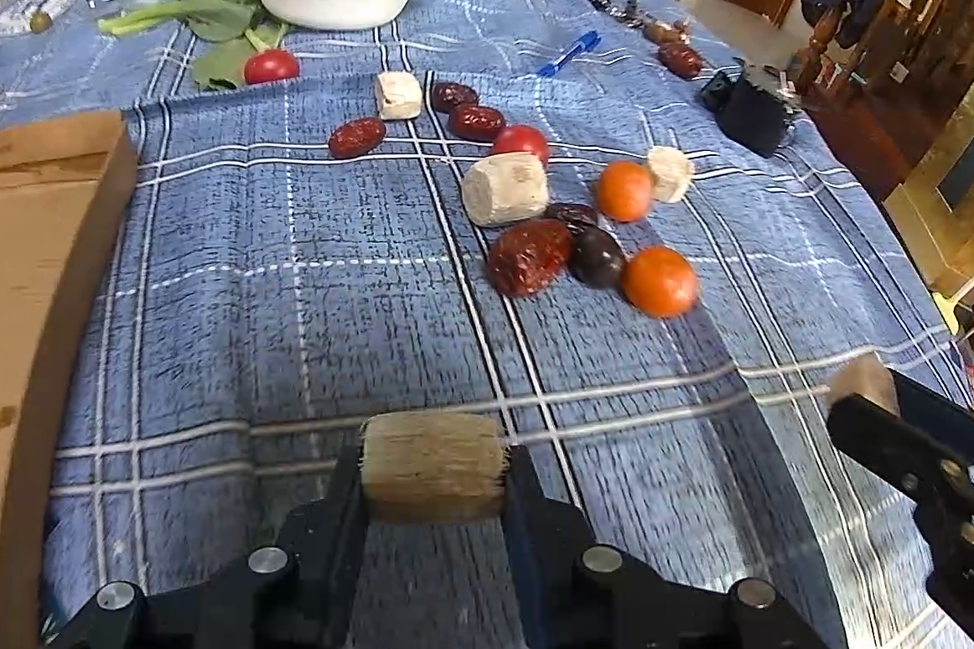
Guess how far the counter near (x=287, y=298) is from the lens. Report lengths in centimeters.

19.9

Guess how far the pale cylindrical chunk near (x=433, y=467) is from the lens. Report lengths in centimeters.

10.6

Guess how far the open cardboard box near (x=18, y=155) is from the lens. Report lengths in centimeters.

19.7

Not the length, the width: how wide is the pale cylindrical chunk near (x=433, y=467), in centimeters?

3.1

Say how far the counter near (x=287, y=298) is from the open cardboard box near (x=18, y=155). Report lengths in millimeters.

182

